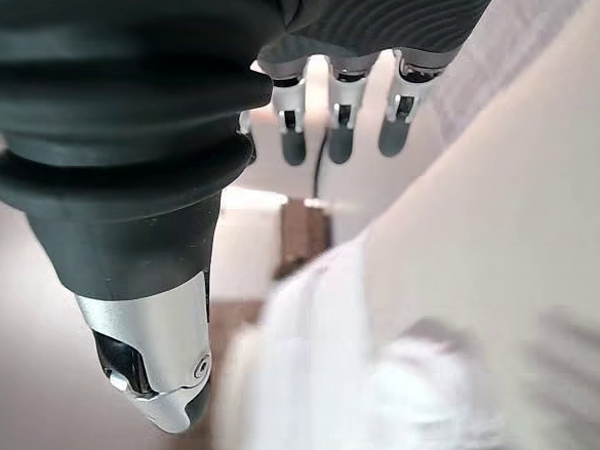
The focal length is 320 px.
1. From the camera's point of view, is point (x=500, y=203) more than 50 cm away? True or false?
false
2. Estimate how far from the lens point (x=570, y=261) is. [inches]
11.0 in
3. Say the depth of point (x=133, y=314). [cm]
7.1 cm
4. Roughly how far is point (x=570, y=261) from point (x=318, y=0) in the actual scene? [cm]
32.3 cm
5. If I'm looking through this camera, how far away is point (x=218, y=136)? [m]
0.063 m
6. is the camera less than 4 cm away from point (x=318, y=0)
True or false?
false
